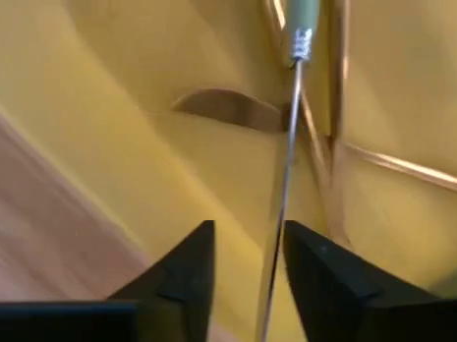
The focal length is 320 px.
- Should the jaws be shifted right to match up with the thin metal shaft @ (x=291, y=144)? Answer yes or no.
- Yes.
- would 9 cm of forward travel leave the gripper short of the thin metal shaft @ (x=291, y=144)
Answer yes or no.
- No.
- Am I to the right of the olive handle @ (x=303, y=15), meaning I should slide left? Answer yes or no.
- No.
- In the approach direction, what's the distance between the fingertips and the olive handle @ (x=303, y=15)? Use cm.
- 4.8 cm.
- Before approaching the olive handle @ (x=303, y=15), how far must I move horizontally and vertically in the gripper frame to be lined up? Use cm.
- 2.2 cm to the right and 7.2 cm up.
